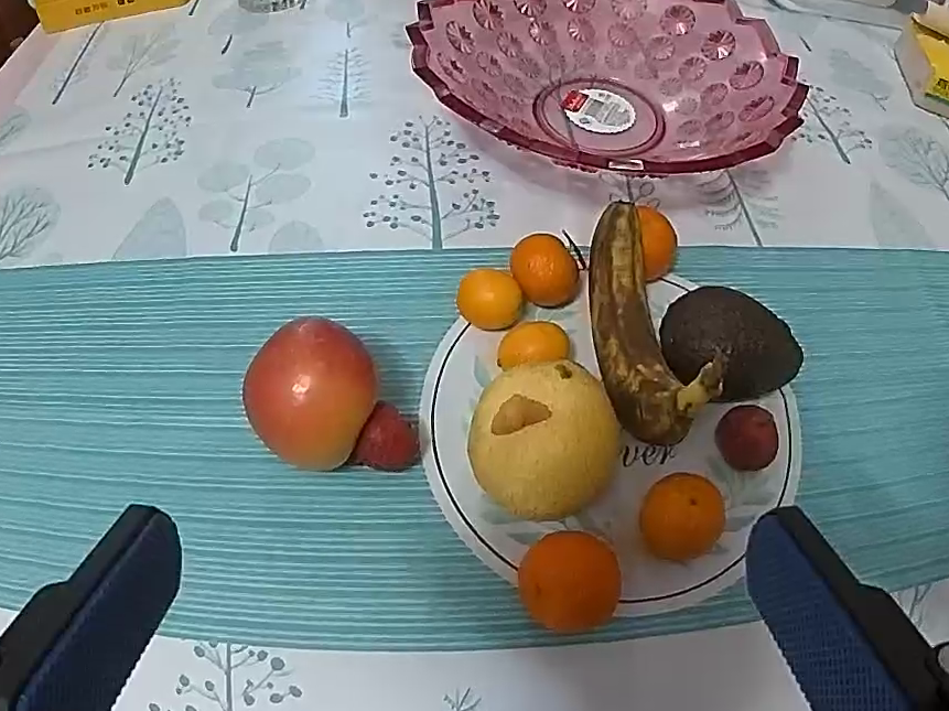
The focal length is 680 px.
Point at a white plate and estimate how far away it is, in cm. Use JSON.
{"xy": [775, 489], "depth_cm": 31.5}
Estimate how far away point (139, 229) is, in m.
0.421
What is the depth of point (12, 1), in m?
1.401
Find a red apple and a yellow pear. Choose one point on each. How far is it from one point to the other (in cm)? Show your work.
Red apple: pixel (309, 392), depth ≈ 28.7 cm
Yellow pear: pixel (543, 440), depth ≈ 27.6 cm
Gap across the image ≈ 10.1 cm
Depth gap = 28.7 - 27.6 = 1.1 cm
Distance = sqrt(gap across the image^2 + depth gap^2) = sqrt(10.1^2 + 1.1^2) = 10.2 cm
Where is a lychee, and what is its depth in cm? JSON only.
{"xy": [386, 437], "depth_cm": 30.8}
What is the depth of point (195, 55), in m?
0.544
